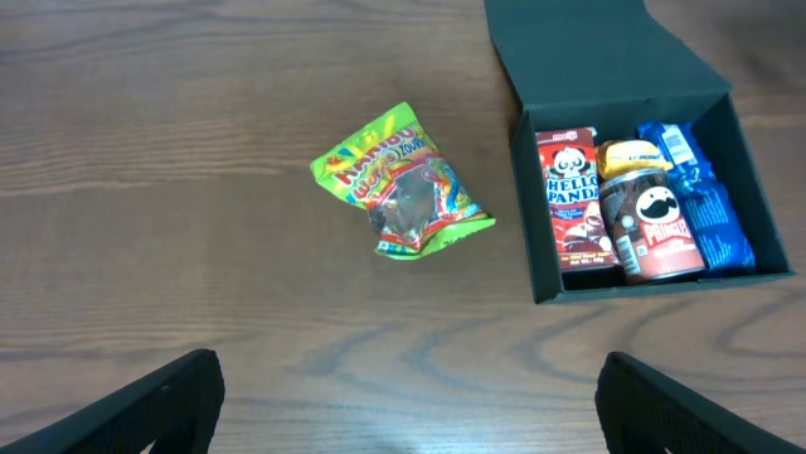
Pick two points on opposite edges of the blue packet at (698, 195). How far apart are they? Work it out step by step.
Actual span: about 15.9 cm
Opposite edges: (661, 123), (736, 269)
Span in the image = sqrt((736 - 661)^2 + (269 - 123)^2) = 164 px
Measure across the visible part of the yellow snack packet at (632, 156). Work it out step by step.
Actual span: about 6.0 cm
Opposite edges: (597, 162), (661, 152)
Span in the image = sqrt((661 - 597)^2 + (162 - 152)^2) = 65 px
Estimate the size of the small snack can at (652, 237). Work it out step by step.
Actual span: about 10.0 cm
Opposite edges: (630, 173), (667, 278)
Span in the image = sqrt((667 - 630)^2 + (278 - 173)^2) = 111 px
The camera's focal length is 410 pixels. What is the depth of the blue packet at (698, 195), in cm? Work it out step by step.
Distance from the camera = focal length * actual span / span in the image = 410 * 15.9 / 164 = 39.8 cm
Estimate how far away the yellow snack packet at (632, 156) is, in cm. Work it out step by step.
Distance from the camera = focal length * actual span / span in the image = 410 * 6.0 / 65 = 37.8 cm
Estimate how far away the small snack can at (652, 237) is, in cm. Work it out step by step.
Distance from the camera = focal length * actual span / span in the image = 410 * 10.0 / 111 = 36.9 cm
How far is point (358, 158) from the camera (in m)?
0.434
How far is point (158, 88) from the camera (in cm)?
52.8
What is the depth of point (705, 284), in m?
0.338
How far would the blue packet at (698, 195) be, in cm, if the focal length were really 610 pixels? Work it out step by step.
Distance from the camera = focal length * actual span / span in the image = 610 * 15.9 / 164 = 59.1 cm
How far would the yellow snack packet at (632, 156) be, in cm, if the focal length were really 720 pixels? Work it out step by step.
Distance from the camera = focal length * actual span / span in the image = 720 * 6.0 / 65 = 66.5 cm
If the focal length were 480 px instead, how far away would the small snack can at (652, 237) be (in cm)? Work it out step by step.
Distance from the camera = focal length * actual span / span in the image = 480 * 10.0 / 111 = 43.2 cm
